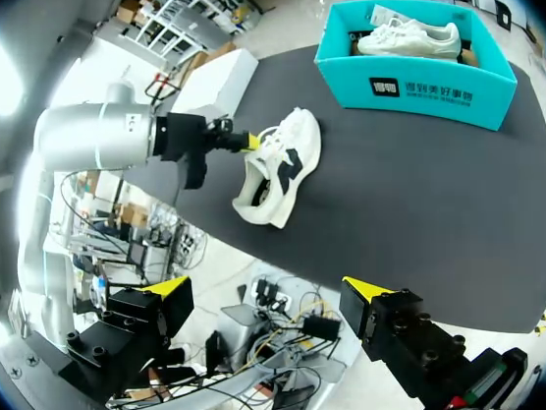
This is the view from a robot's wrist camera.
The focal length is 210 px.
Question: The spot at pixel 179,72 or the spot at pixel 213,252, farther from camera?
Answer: The spot at pixel 179,72, by depth.

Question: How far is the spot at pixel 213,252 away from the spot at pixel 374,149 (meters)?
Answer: That's roughly 1.55 m.

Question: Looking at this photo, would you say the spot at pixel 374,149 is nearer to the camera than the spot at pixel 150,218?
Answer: yes

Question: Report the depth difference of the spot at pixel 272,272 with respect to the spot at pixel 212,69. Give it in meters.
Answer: The gap is 0.50 m.

